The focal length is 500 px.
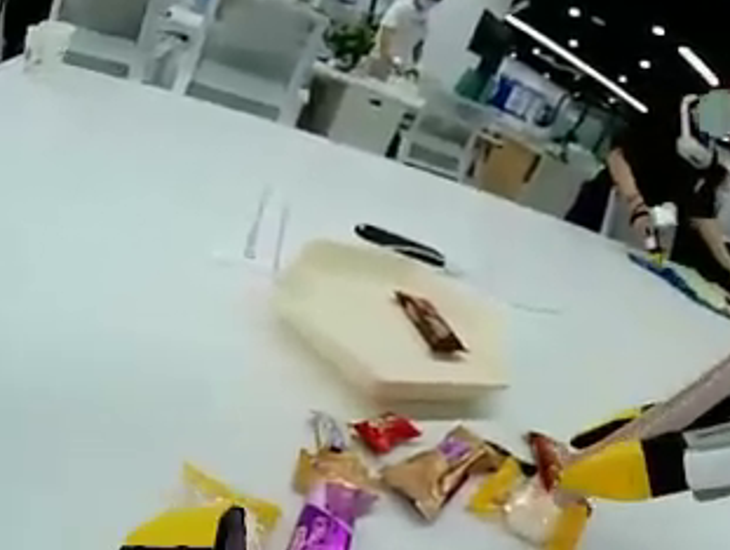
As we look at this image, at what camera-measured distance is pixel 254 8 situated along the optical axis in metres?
1.560

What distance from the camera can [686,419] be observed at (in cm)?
20.7

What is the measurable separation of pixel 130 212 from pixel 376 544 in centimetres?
36.4

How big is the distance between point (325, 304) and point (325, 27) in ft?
5.040

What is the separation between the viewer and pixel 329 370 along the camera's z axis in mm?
358

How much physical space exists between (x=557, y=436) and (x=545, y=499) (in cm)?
10.3

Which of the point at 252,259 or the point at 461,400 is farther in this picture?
the point at 252,259

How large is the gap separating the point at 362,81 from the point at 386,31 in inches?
49.08

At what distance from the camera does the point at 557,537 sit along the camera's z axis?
26.4 cm

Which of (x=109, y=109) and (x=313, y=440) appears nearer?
(x=313, y=440)

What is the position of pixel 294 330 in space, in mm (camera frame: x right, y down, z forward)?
(-56, 42, 384)

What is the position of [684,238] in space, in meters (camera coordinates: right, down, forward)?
(1.127, -0.135, 1.509)

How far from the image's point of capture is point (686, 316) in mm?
932

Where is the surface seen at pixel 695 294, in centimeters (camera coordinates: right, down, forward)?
(89.3, 5.7, 113.9)

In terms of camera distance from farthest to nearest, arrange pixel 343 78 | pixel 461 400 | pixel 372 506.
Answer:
pixel 343 78 > pixel 461 400 > pixel 372 506

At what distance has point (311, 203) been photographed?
0.650 metres

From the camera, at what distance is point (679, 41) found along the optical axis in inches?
164.20

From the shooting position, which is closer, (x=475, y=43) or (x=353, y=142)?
(x=353, y=142)

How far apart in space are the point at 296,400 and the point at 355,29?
3127 millimetres

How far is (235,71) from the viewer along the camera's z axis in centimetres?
170.2

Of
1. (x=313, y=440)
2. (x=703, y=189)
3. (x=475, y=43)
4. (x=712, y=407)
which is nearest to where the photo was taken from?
(x=712, y=407)

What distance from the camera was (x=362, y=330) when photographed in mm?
414

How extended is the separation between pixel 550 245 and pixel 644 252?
63.1cm
